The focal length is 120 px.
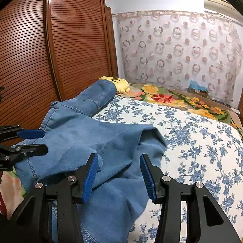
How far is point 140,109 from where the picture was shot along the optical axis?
50.3cm

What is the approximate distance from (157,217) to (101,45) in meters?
1.408

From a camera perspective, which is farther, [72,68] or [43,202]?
[72,68]

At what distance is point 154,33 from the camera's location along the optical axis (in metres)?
1.545

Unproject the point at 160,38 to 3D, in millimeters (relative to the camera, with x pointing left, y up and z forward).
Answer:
(-667, 1430, 1542)

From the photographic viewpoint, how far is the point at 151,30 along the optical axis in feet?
5.002

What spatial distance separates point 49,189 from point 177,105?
48.81 inches

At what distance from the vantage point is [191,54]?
1437 millimetres

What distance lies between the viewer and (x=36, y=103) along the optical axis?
689mm

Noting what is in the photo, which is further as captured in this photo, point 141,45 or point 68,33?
point 141,45

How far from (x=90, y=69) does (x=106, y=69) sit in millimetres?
248

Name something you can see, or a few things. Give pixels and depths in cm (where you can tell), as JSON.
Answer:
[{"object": "yellow plush toy", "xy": [119, 84], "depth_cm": 127.3}, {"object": "wooden wardrobe doors", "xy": [26, 56]}]

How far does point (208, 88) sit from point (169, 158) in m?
1.983

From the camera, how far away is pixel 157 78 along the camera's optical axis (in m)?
1.998

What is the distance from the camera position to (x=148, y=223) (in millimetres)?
156

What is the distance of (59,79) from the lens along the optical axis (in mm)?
809

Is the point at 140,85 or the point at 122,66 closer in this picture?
the point at 140,85

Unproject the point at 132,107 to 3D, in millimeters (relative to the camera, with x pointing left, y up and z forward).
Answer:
(-48, 62, 516)
